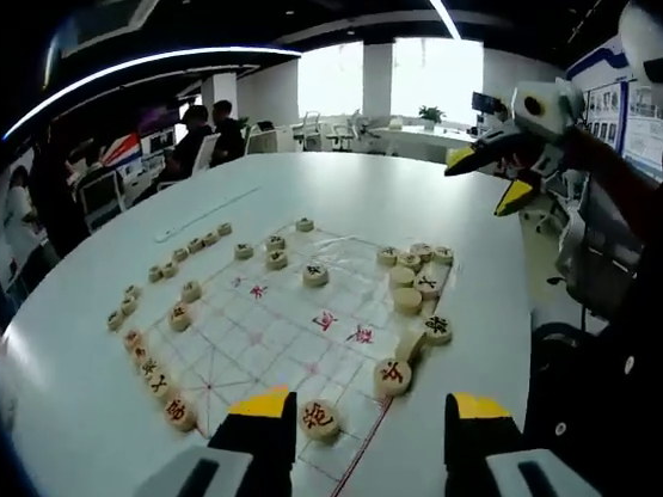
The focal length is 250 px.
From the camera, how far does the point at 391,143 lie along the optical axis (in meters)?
2.202

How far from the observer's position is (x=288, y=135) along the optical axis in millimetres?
3873

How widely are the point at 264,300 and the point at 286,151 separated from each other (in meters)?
4.115

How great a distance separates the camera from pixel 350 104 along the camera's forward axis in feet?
14.243

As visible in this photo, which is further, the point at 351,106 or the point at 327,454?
the point at 351,106

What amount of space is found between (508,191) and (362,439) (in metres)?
0.247

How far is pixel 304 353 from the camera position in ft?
0.611

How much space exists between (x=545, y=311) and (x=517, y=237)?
0.448 ft

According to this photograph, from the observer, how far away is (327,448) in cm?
11.8

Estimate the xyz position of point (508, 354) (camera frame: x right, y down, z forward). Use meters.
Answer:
(0.145, 0.084, 0.156)

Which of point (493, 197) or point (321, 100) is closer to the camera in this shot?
point (493, 197)

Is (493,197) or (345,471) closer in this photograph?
(345,471)

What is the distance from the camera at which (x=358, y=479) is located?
0.098 meters

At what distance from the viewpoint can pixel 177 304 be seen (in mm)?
245

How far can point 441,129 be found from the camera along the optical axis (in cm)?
258.8

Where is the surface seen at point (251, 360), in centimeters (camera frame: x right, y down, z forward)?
(-6.7, 8.8, 18.3)

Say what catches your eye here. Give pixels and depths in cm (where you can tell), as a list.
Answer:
- white round table [441,210]: 40.6 cm
- printed paper chessboard [276,330]: 20.9 cm
- office chair [584,251]

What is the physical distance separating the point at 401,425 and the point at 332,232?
0.889 feet
